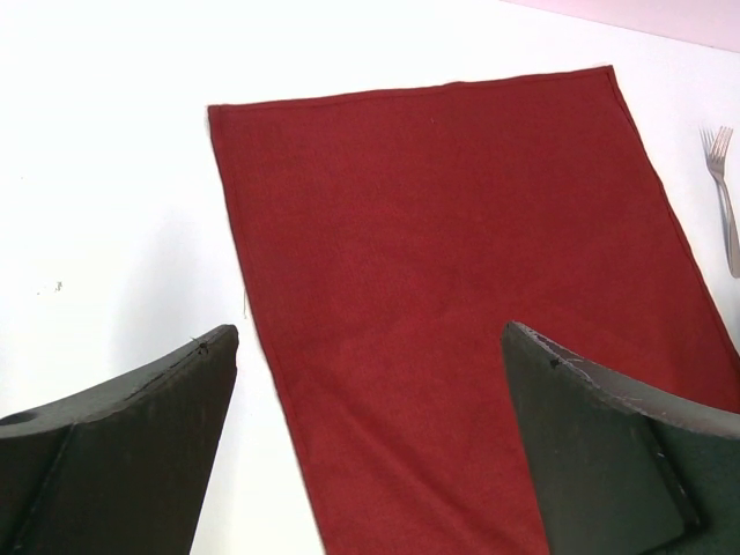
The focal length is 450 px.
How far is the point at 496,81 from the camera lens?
1.678 ft

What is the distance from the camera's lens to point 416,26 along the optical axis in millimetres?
501

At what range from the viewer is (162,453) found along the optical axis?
3.81 inches

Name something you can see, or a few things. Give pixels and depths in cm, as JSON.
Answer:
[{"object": "fork", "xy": [723, 197], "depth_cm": 56.4}, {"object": "cloth", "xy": [463, 278], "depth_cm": 43.6}]

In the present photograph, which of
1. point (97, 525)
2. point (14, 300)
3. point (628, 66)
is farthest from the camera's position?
point (628, 66)

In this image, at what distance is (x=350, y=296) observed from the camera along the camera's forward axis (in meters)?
0.40

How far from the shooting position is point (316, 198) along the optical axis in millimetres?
417

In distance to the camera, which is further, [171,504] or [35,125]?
[35,125]

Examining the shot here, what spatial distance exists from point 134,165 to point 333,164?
0.567ft

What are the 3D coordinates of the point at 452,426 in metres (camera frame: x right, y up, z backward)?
(0.069, -0.128, -0.398)

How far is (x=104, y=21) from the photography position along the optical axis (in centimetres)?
40.7

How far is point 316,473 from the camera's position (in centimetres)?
35.9

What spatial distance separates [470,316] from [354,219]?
0.467 ft

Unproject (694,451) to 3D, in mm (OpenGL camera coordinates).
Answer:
(44, -23, -61)

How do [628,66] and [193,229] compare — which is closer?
[193,229]

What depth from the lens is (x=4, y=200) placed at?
1.148 ft

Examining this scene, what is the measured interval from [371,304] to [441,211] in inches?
4.78

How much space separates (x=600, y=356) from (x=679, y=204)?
236 millimetres
